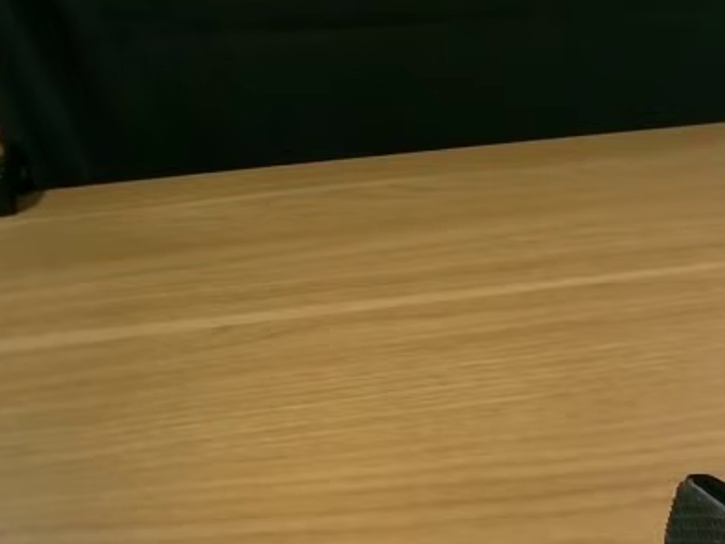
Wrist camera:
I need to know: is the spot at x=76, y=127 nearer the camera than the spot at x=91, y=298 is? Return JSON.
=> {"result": false}
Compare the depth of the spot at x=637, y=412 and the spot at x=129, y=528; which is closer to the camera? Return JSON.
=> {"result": "spot at x=129, y=528"}
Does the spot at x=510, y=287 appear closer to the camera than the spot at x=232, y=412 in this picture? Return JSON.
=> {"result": false}
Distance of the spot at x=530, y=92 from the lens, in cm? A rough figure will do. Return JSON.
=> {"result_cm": 71}
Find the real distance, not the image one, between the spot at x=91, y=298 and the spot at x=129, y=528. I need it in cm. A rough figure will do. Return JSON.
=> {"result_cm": 19}
